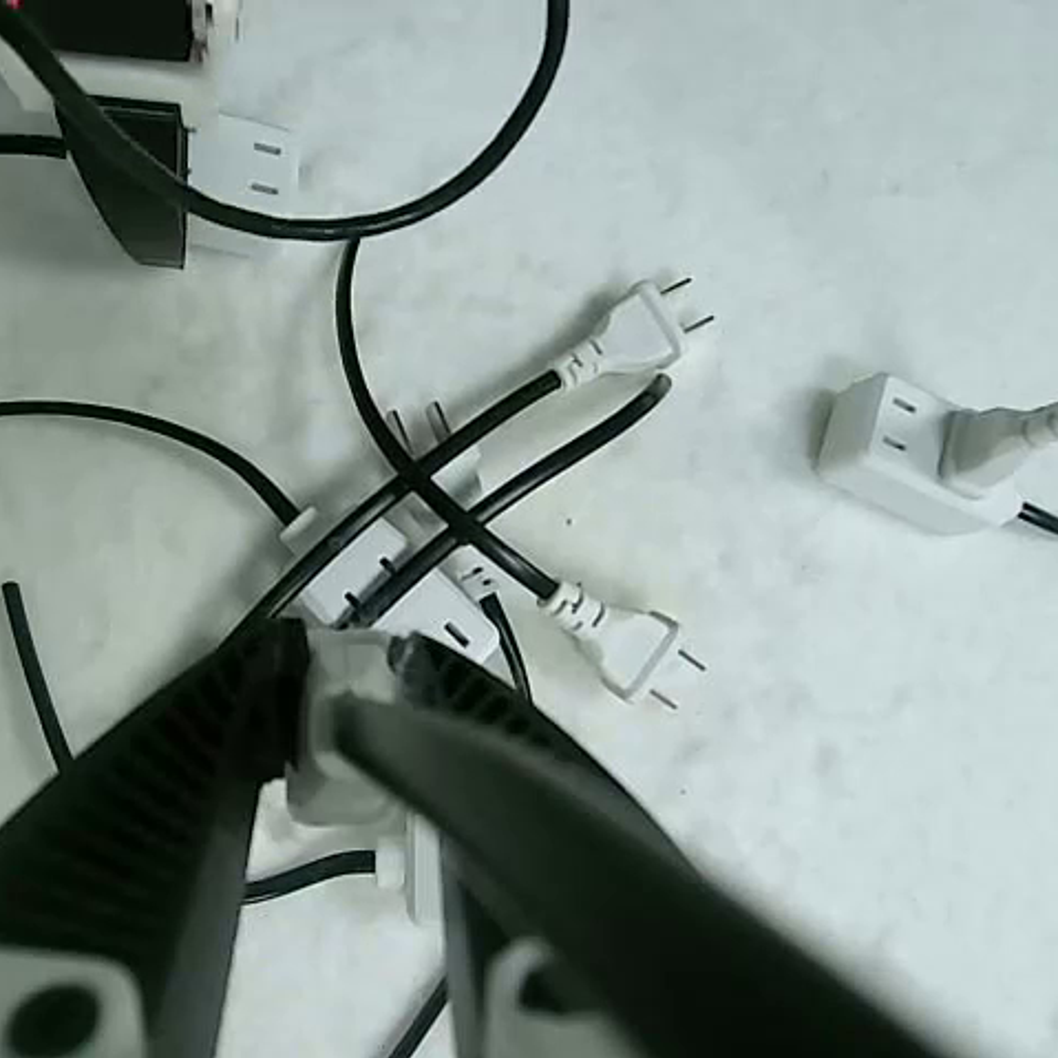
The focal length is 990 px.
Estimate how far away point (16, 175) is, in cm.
25.7
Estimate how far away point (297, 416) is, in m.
0.257
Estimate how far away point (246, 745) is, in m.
0.109
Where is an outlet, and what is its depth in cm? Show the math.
Position in the image: (897, 453)
Opposite edges: (896, 516), (952, 405)
Span in pixels = √((952 − 896)² + (516 − 405)²) = 124 px
True span ≈ 3.3 cm
Distance from the camera = focal length × true span / span in pixels = 990 × 3.3 / 124 = 26.3 cm
